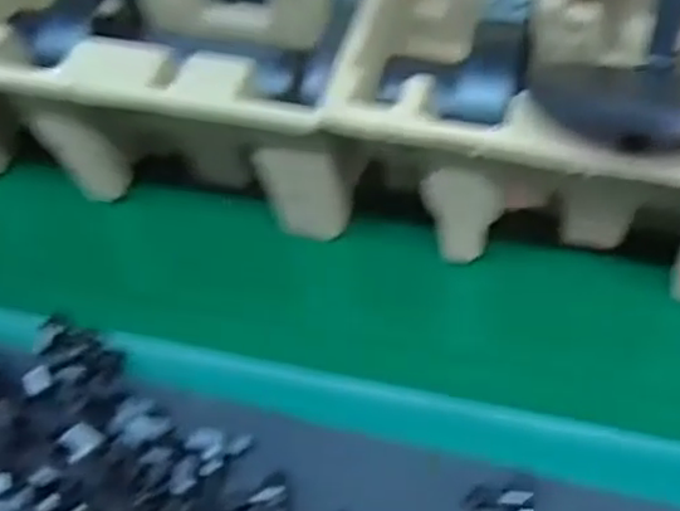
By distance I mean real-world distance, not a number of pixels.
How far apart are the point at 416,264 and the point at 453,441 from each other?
10.7 centimetres

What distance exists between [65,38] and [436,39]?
0.640 ft

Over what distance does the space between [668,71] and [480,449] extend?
0.707 ft

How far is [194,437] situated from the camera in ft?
1.232

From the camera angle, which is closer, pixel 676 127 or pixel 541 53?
pixel 676 127

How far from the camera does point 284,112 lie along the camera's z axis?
0.371 meters

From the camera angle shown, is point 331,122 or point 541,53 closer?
point 331,122

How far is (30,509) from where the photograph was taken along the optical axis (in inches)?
12.94

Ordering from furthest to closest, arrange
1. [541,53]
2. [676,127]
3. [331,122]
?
[541,53] > [331,122] > [676,127]

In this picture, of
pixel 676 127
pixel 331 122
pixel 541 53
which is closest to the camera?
pixel 676 127

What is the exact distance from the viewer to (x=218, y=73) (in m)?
0.398

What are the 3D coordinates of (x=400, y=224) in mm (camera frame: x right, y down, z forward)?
(37, -17, 465)

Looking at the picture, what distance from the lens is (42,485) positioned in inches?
13.39

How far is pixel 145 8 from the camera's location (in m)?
0.469

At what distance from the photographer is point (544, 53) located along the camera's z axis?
0.409 meters

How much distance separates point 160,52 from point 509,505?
10.75 inches

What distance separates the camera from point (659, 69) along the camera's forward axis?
390mm

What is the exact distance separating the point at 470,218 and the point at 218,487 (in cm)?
18.4

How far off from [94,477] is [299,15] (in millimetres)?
256

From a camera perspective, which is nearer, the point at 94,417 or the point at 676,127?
the point at 676,127

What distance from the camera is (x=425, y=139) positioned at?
35.6cm

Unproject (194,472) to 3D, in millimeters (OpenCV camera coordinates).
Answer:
(-66, 100, 366)

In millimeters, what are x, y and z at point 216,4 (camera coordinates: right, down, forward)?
(-68, -141, 473)
